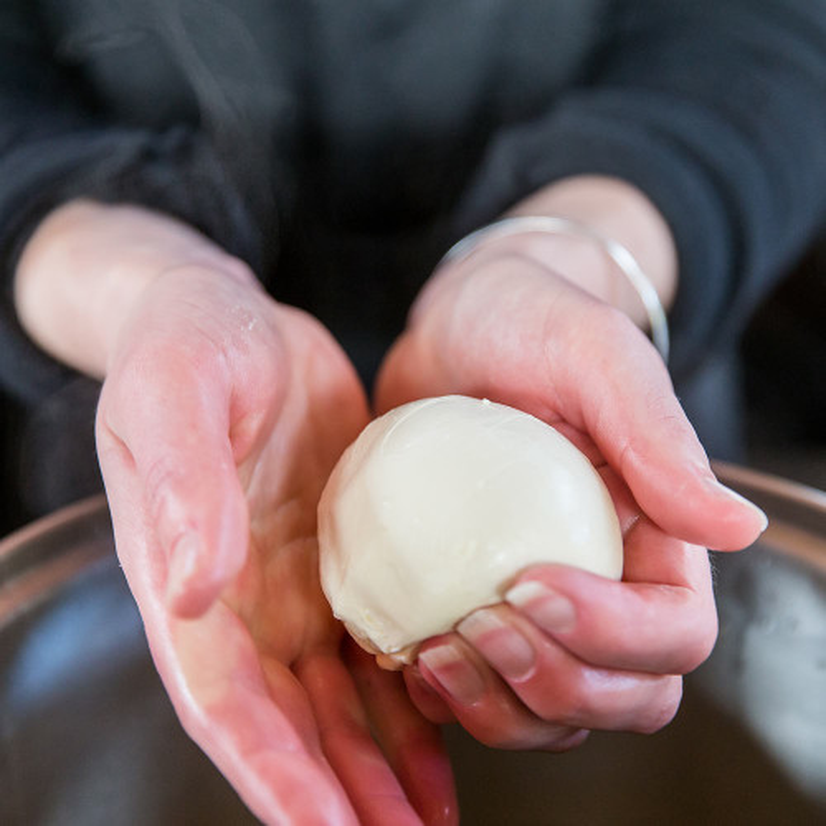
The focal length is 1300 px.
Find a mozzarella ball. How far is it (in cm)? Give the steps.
Location: (455, 519)
Endpoints: (322, 569), (590, 463)
Apparent size = sqrt((590 - 322)**2 + (569 - 463)**2) = 288 px
Real size ~ 7.2 cm
Depth = focal length * real size / apparent size = 1300 * 7.2 / 288 = 32.5 cm
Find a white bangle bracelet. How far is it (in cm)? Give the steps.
Location: (587, 235)
Endpoints: (491, 223), (664, 311)
Apparent size = sqrt((664 - 491)**2 + (311 - 223)**2) = 194 px
Real size ~ 6.5 cm
Depth = focal length * real size / apparent size = 1300 * 6.5 / 194 = 43.6 cm
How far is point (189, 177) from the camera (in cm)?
44.8
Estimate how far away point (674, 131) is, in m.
0.458
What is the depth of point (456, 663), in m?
0.314
